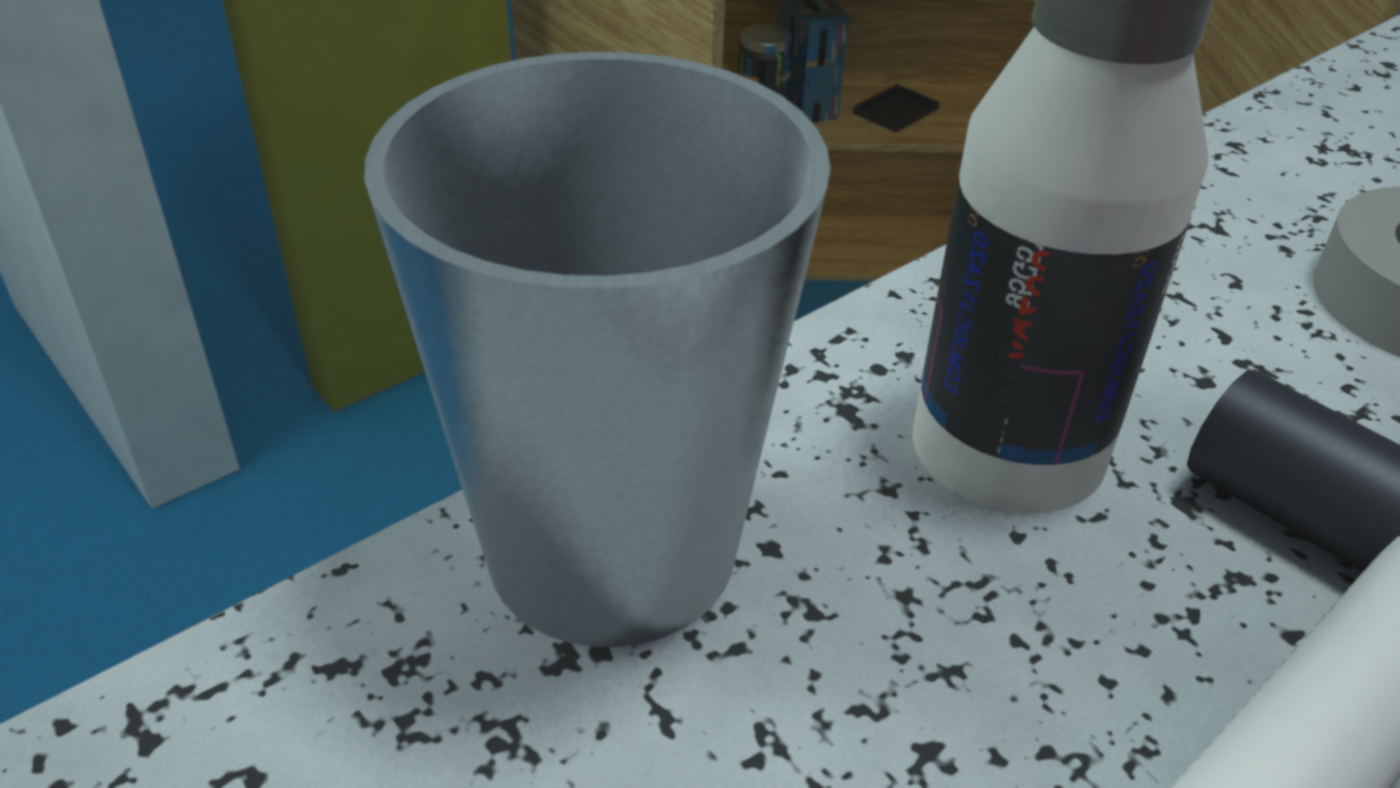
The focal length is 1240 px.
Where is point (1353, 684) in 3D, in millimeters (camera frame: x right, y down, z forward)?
(112, 50, 212)

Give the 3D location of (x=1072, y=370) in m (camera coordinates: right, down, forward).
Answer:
(0.075, -0.005, 0.250)

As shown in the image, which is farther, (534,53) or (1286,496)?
(534,53)

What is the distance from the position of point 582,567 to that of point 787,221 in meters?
0.08

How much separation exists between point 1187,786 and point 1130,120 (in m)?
0.11

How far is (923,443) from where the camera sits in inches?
11.24

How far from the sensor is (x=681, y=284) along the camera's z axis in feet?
0.58

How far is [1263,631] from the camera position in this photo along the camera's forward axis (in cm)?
25.3

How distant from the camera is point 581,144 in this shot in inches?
9.39

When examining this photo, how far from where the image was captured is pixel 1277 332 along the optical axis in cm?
33.0

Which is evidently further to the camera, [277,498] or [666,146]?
[277,498]

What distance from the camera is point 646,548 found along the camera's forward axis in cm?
22.3

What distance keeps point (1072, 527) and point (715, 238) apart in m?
0.10

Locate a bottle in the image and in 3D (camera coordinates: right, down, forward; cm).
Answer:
[1062,250], at (6.8, -2.7, 23.2)

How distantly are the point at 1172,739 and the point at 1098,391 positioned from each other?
6.9 centimetres

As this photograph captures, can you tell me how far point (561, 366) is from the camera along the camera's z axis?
7.36 inches

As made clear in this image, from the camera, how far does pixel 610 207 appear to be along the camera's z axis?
24.6 centimetres
